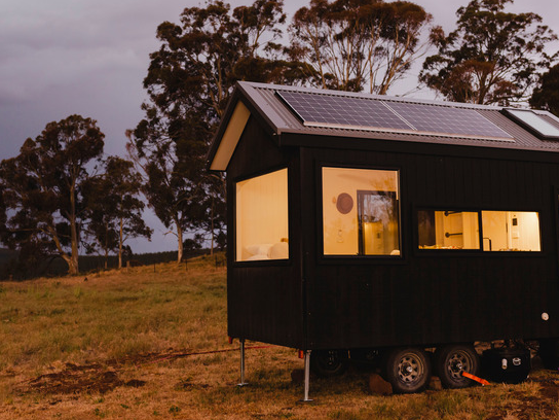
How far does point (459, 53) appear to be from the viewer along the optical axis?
36879 millimetres

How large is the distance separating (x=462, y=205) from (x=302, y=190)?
8.67 ft

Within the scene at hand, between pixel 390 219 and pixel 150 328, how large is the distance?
30.2 ft

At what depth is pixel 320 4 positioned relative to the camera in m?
31.9

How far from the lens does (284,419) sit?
775cm

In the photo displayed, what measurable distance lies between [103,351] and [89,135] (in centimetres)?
3718

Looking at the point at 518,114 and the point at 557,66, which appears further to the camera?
the point at 557,66

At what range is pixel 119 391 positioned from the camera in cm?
980

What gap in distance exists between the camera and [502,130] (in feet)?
34.6

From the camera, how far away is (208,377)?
11.0m

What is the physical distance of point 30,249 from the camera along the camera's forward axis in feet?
148

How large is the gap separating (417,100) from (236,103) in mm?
3160

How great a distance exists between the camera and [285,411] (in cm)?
825

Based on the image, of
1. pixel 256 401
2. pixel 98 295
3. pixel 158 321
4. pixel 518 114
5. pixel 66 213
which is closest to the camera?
pixel 256 401

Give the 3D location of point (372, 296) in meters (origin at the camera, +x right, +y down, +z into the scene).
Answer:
(1.23, 1.15, 8.71)

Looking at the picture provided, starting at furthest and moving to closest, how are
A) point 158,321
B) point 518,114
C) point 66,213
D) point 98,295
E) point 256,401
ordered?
point 66,213 > point 98,295 > point 158,321 > point 518,114 > point 256,401

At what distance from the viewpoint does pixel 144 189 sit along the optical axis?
4218cm

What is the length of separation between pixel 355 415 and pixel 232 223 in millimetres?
3877

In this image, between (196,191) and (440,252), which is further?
(196,191)

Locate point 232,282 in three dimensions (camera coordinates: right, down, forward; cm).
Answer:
(-74, 115, 1030)

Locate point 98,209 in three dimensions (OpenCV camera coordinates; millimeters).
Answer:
(-13060, -35, 46174)

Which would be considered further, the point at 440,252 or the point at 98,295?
the point at 98,295

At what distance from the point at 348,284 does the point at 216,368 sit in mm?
4271
